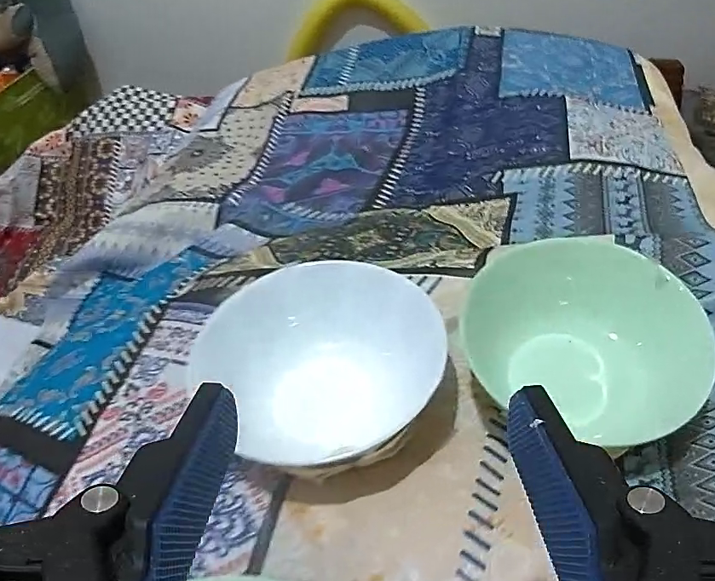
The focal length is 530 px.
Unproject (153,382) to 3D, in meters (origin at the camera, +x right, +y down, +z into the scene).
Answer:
(-0.149, 0.068, 0.363)

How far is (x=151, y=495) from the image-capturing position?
7.9 centimetres

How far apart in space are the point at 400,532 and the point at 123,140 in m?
0.902

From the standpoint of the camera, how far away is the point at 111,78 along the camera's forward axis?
5.130 ft

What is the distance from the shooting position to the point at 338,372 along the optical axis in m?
0.323

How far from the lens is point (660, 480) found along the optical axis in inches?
8.57

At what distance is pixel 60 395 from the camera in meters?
0.363

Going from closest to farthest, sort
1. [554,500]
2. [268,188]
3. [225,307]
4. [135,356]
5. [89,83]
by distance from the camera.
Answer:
[554,500]
[225,307]
[135,356]
[268,188]
[89,83]

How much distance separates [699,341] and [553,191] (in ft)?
0.796

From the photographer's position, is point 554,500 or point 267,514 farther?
point 267,514

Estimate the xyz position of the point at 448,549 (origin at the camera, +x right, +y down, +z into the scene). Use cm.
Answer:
(4.2, 12.1, 22.2)

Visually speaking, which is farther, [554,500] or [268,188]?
[268,188]

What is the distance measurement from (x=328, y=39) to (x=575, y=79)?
3.288 feet

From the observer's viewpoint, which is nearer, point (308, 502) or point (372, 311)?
point (308, 502)

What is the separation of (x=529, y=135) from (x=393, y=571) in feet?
1.488

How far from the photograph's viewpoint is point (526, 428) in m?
0.103

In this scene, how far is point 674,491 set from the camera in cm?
21.0

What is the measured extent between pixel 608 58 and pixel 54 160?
3.250ft

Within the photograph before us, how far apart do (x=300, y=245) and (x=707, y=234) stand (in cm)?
34.1

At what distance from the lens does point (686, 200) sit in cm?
41.0

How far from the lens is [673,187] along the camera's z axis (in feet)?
1.394

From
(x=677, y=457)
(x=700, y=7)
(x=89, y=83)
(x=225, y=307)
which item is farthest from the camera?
(x=89, y=83)

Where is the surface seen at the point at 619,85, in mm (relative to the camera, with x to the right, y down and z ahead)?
(340, -263, 585)
